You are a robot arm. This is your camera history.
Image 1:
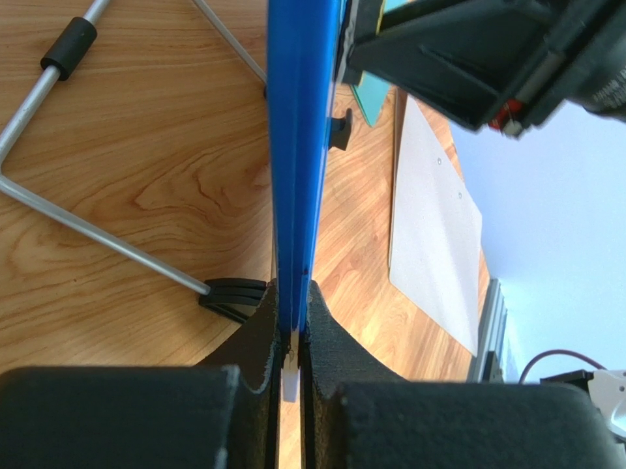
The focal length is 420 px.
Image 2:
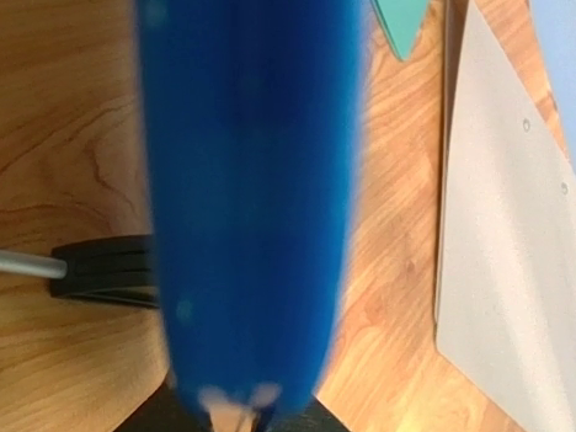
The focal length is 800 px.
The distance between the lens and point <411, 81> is 17.4 in.
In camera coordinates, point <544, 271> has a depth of 22.8 in.
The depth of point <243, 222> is 2.8 in.
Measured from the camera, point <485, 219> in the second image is 19.5 in away.
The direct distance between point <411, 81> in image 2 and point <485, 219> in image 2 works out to 4.2 in.
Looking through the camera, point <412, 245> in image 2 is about 15.9 in away.
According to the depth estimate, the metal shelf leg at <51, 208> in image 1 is 5.9 in from the camera.
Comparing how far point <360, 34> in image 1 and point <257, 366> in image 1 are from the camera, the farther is point <360, 34> in image 1.
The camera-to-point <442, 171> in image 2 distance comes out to 18.0 in.
